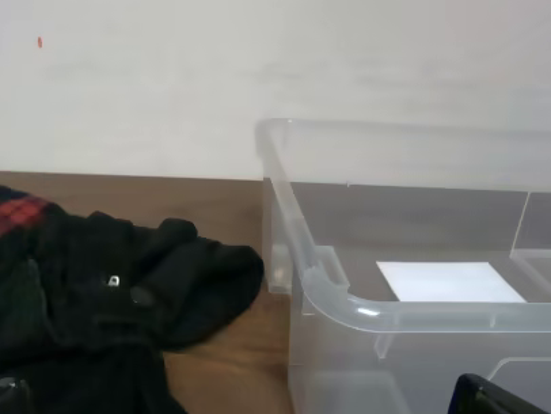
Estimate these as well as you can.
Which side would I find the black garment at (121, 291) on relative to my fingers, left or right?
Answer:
The black garment at (121, 291) is positioned to the gripper's left.
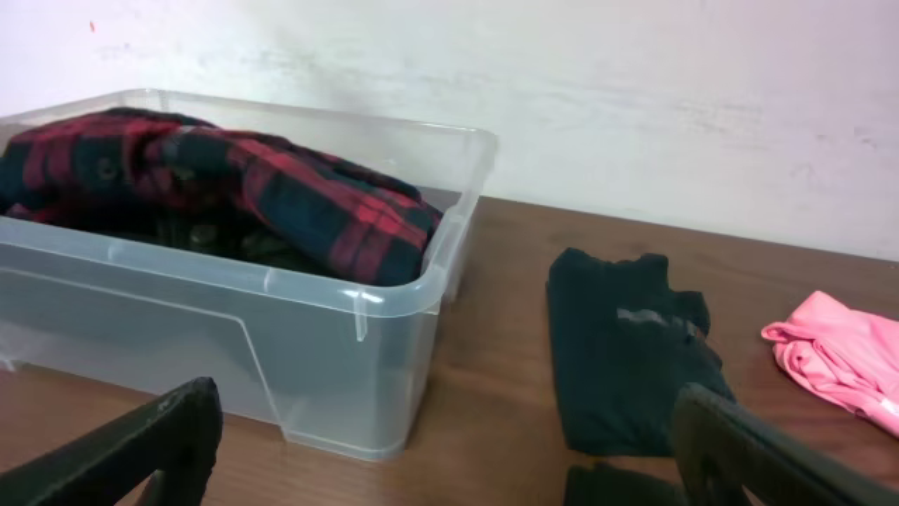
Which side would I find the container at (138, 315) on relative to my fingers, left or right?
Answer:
The container is positioned to the gripper's left.
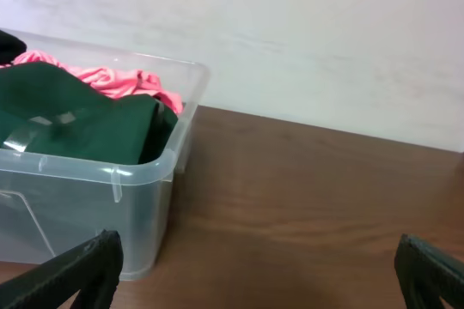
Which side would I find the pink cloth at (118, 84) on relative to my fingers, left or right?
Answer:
The pink cloth at (118, 84) is positioned to the gripper's left.
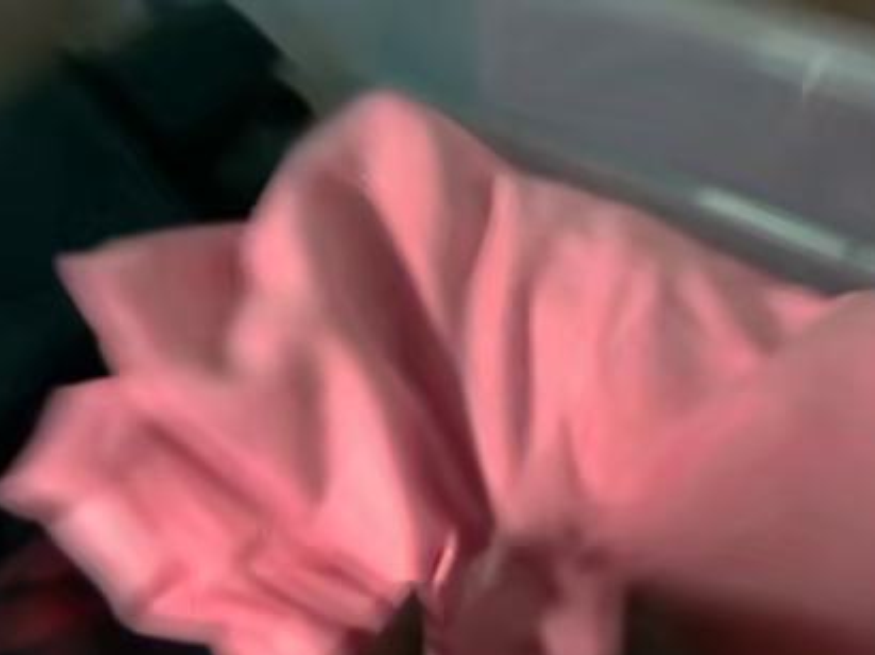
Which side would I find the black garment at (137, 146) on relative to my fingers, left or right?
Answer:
The black garment at (137, 146) is positioned to the gripper's left.
